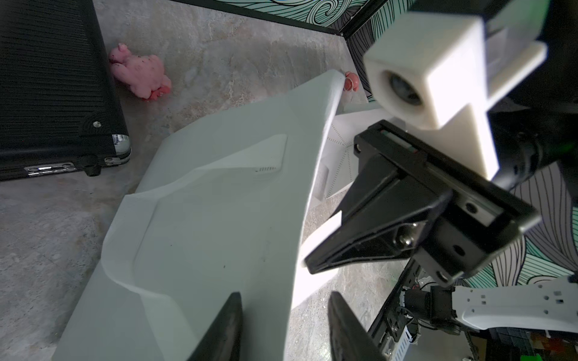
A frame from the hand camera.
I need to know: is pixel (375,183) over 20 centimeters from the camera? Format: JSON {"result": false}
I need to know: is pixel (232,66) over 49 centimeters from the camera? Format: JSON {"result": false}
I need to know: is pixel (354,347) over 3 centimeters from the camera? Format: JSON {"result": true}
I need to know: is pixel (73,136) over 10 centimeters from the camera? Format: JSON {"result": true}
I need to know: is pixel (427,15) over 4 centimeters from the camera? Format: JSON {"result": true}
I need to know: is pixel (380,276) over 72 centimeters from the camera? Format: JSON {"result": false}
